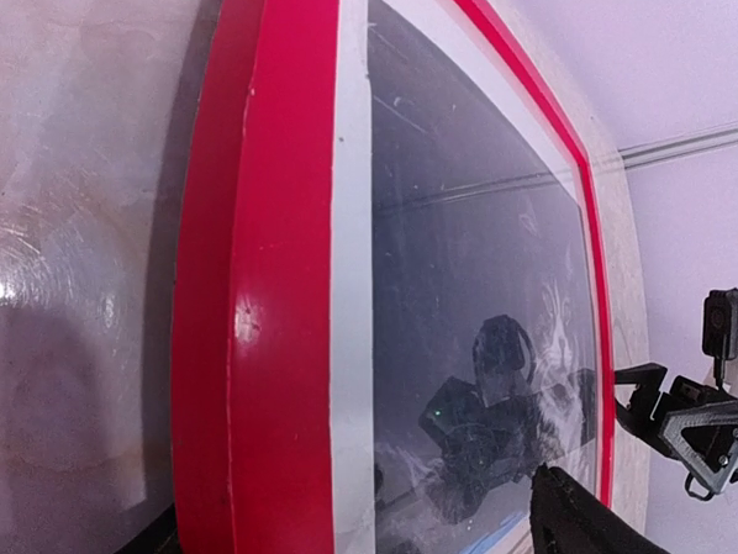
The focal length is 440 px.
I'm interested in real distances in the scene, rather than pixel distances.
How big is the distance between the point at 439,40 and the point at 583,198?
20.8 cm

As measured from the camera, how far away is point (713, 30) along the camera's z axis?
0.35 metres

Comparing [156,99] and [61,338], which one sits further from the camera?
[156,99]

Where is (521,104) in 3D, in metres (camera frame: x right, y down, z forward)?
(0.101, -0.115, 0.263)

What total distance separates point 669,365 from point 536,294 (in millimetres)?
572

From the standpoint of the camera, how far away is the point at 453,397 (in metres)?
0.15

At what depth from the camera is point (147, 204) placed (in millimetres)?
96

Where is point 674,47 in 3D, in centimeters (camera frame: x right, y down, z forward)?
(37.7, -28.7, 39.5)

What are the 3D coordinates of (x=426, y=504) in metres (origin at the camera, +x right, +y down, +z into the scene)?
(0.019, 0.078, 0.135)

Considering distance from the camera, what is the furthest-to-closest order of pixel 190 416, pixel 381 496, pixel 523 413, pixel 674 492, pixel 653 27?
pixel 674 492 → pixel 653 27 → pixel 523 413 → pixel 381 496 → pixel 190 416

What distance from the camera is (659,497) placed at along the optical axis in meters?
0.56

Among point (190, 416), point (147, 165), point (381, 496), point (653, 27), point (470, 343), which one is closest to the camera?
point (190, 416)

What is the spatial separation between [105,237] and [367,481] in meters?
0.10

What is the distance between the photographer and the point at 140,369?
89 millimetres

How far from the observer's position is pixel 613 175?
53.3 centimetres

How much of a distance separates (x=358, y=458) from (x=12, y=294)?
0.10 metres

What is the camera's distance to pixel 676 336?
0.60 metres

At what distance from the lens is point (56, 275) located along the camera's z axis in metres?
0.08

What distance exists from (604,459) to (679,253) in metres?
0.51

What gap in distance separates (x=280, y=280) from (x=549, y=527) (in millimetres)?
79

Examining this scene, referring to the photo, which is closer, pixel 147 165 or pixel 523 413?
pixel 147 165

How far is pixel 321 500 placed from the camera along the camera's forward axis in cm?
7.7
